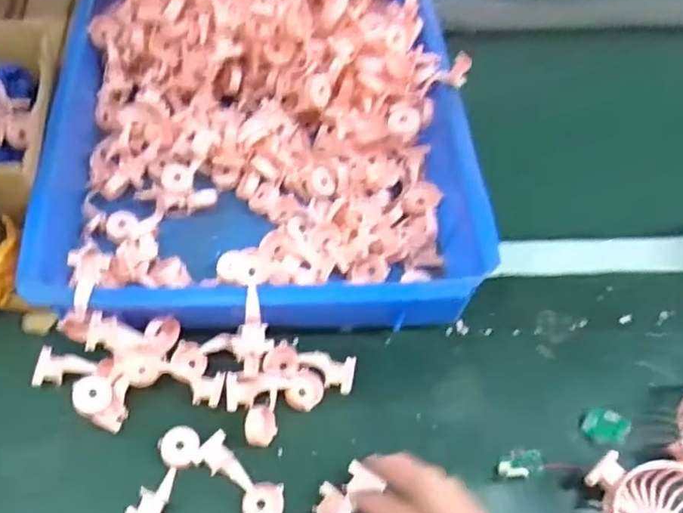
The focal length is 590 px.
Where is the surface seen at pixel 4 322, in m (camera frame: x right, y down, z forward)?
(-0.290, 0.055, 0.466)

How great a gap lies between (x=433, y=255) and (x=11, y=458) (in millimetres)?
395

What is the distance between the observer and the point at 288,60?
24.11 inches

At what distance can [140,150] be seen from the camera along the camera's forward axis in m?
0.57

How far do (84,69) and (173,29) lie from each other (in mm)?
100

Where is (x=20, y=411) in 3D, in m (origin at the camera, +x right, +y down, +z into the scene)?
(-0.255, 0.121, 0.423)

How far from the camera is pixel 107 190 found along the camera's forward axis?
1.756 feet

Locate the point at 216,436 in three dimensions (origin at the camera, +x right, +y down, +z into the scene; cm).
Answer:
(-9.5, 13.6, 42.1)

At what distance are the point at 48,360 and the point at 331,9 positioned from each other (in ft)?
1.36

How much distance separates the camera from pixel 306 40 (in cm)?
59.4

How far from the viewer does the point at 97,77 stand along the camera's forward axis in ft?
1.98

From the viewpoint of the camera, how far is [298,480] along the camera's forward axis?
1.408ft

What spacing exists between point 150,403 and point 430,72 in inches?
15.90

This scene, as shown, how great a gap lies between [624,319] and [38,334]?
50.6 cm

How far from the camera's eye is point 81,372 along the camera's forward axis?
43.0cm

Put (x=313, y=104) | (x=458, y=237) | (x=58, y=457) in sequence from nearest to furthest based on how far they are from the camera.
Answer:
(x=58, y=457), (x=458, y=237), (x=313, y=104)

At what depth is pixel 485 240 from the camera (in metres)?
0.49

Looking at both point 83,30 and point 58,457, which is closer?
point 58,457

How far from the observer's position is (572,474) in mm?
452

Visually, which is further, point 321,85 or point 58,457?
point 321,85

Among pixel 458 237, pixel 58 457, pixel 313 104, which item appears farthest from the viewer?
pixel 313 104

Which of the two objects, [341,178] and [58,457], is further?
[341,178]
